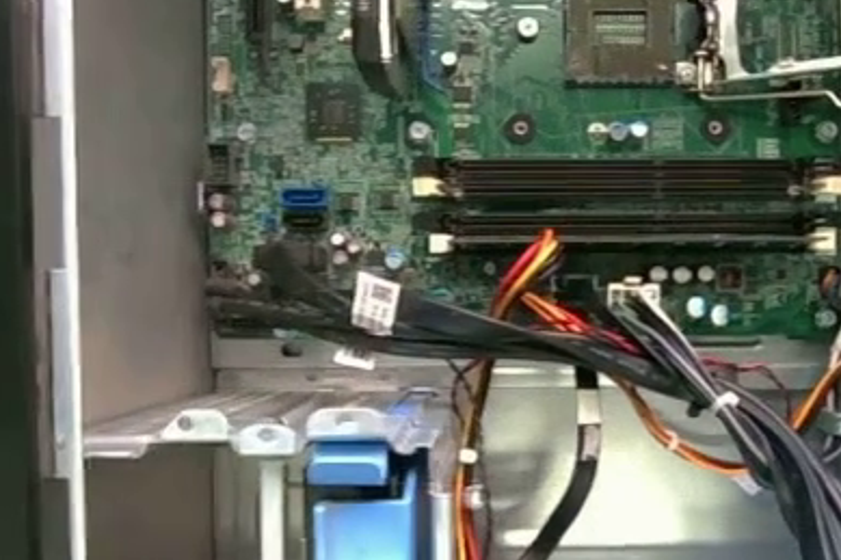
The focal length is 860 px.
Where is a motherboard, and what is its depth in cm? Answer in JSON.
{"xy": [500, 27], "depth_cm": 32.7}
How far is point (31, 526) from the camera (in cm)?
17.7
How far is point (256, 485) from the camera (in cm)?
34.8
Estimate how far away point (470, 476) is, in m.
0.282
